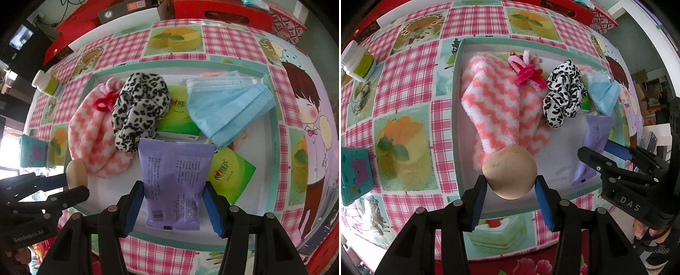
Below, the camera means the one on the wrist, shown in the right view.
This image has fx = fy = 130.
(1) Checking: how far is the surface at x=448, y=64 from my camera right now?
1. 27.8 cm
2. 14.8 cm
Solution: 2. 14.8 cm
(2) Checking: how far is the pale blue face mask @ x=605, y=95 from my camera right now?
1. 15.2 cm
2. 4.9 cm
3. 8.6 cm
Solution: 1. 15.2 cm
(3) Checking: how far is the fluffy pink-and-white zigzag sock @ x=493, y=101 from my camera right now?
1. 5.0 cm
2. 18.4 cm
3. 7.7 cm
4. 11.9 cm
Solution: 4. 11.9 cm
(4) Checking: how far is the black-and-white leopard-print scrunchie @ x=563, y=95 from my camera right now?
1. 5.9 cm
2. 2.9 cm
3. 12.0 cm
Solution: 3. 12.0 cm
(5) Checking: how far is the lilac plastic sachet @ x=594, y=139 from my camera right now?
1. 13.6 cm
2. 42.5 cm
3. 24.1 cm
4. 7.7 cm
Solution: 1. 13.6 cm
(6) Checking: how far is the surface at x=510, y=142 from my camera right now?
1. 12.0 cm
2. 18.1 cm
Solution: 1. 12.0 cm
